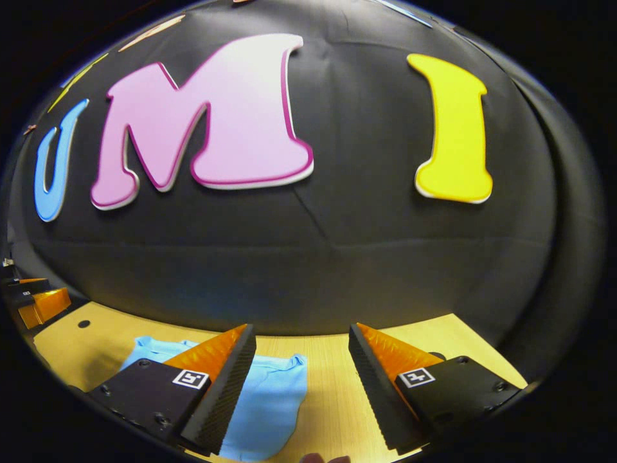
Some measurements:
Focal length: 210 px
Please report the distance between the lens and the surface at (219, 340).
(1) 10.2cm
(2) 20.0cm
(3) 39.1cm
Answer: (1) 10.2cm
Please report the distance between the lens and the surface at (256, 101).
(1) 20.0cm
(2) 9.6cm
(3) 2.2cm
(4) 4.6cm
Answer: (1) 20.0cm
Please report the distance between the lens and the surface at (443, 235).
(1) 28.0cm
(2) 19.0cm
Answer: (1) 28.0cm
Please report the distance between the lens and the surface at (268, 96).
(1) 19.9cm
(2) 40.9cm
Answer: (1) 19.9cm
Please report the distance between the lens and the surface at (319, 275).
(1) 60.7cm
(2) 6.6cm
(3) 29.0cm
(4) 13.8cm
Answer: (3) 29.0cm
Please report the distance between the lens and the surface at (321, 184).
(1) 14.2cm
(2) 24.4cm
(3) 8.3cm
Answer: (2) 24.4cm
